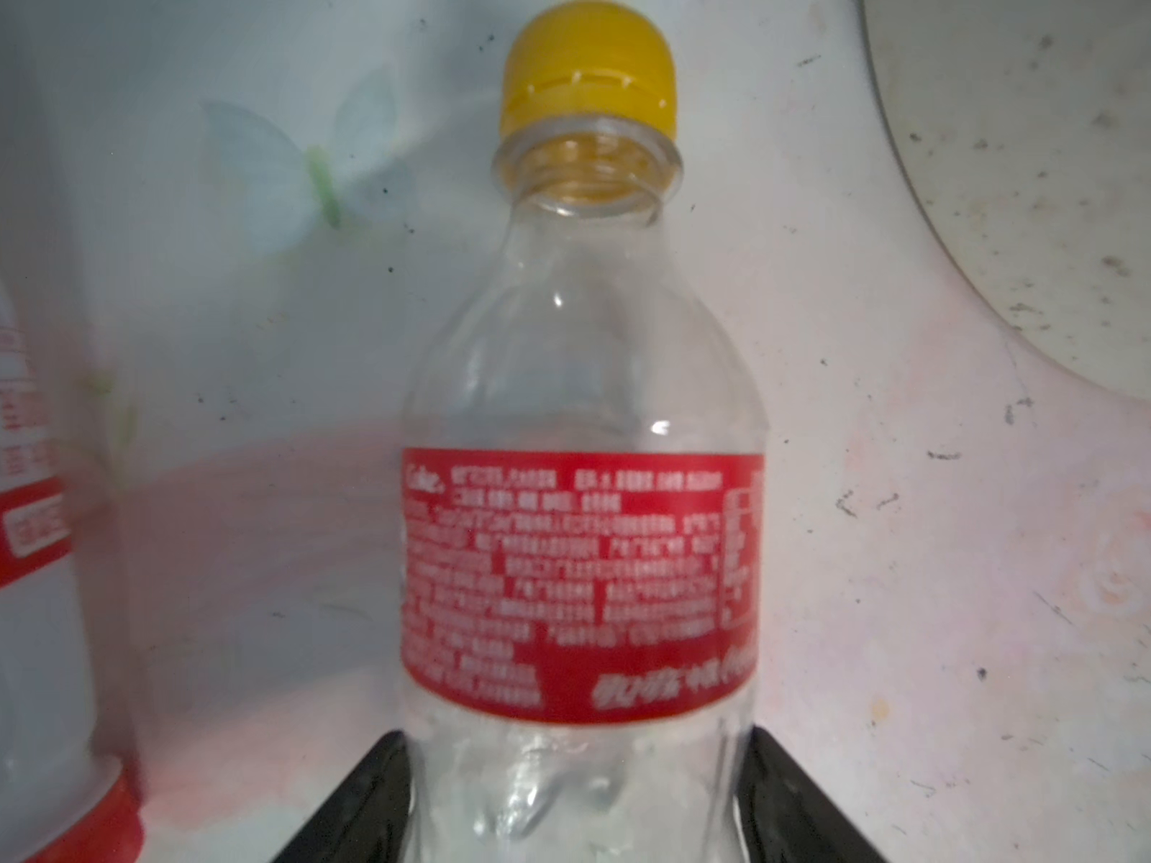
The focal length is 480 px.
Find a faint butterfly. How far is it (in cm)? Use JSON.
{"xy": [342, 177], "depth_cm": 10.8}
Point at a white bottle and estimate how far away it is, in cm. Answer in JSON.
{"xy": [6, 792], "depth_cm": 8.2}
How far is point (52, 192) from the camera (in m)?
0.101
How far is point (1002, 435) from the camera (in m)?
0.132
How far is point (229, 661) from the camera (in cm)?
11.0
